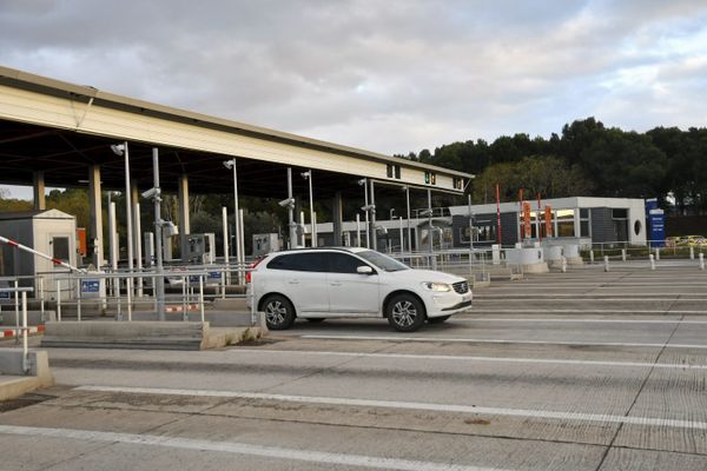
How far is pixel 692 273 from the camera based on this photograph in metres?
26.9

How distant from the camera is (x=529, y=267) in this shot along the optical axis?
32125 mm

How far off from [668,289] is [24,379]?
17.7 m

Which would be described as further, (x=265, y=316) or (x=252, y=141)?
(x=252, y=141)

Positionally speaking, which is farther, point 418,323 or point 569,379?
point 418,323

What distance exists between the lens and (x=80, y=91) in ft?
60.1

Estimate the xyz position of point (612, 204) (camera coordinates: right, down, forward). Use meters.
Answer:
(20.35, -2.46, 54.00)

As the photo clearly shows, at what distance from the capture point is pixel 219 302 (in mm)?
17344

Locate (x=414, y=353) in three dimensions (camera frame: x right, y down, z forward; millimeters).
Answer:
(940, 1835, 10633)

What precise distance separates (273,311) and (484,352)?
5.26 meters

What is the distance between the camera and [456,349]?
36.0 feet

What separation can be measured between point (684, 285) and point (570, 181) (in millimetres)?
52937

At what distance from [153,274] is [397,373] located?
6.19m

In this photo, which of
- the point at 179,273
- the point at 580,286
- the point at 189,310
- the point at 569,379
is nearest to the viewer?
the point at 569,379

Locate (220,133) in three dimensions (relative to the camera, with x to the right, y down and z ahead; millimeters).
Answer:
(-4668, -3589, 24172)

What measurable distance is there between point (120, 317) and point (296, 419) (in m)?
9.40

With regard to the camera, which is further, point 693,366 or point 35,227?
point 35,227

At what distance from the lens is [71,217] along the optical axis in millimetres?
19938

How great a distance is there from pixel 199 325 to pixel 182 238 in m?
14.0

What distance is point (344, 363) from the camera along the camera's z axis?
10.0 meters

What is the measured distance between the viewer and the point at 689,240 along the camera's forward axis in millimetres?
63781

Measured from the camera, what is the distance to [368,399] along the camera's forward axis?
7570 mm

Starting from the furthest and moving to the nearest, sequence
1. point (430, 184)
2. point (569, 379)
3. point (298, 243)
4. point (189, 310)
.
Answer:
1. point (430, 184)
2. point (298, 243)
3. point (189, 310)
4. point (569, 379)
